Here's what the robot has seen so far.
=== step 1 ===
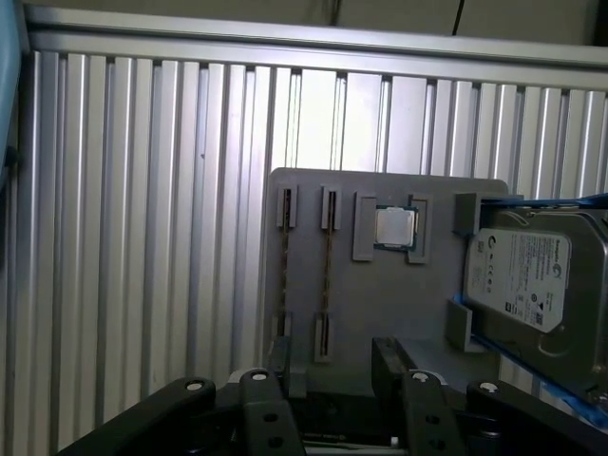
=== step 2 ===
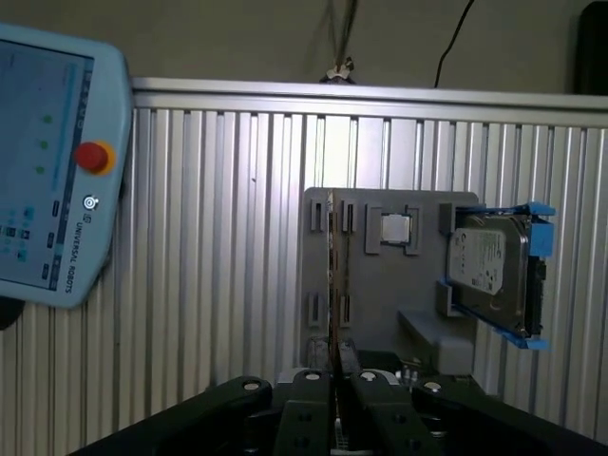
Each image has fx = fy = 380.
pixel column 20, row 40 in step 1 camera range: 11.1 inches
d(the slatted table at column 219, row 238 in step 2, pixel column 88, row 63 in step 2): 9.3 inches
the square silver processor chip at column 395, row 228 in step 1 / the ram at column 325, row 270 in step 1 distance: 2.7 inches
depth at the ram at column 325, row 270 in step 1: 12.7 inches
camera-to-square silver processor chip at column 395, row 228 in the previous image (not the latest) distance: 12.3 inches
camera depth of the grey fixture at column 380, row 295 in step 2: 17.5 inches
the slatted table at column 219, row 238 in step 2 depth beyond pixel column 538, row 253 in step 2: 6.2 inches
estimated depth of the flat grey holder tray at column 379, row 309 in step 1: 12.8 inches
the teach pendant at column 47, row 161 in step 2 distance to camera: 16.1 inches
